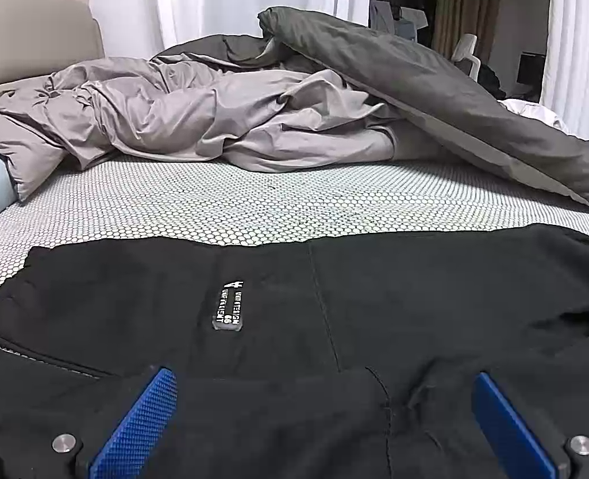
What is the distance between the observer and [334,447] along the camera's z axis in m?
0.17

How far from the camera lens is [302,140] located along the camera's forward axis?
704 millimetres

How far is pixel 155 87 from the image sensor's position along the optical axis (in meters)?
0.85

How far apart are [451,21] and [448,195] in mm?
4156

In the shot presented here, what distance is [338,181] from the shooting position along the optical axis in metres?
0.67

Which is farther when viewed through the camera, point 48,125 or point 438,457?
point 48,125

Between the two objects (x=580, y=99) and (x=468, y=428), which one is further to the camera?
(x=580, y=99)

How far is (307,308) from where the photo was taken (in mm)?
294

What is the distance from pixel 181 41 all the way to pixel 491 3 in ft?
13.06

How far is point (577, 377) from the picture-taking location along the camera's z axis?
19.3 centimetres

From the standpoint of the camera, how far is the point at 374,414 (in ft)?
0.63

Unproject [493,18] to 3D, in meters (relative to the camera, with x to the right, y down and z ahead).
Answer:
(2.423, -2.907, 3.304)

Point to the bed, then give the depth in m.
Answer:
[276, 204], 0.568 m

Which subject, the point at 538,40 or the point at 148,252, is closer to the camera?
the point at 148,252

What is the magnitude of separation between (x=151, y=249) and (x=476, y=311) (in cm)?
33.6

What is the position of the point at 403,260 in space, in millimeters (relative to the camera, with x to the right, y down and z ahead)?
(113, 21, 354)

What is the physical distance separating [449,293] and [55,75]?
1.11 meters

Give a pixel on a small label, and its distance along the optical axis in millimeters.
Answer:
(228, 303), 300 millimeters

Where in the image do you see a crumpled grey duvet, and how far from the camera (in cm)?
(276, 106), 72.0 cm

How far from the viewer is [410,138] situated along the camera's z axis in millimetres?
770
